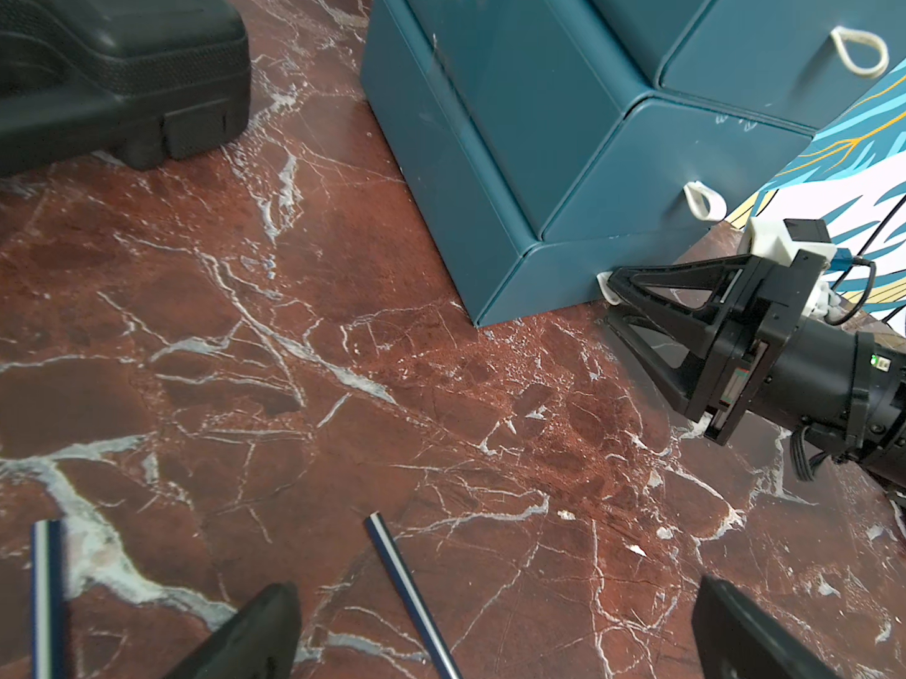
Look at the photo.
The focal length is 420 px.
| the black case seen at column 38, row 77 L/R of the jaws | left |
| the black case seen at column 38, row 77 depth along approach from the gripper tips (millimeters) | 143 |
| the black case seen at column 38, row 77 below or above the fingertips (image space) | above |
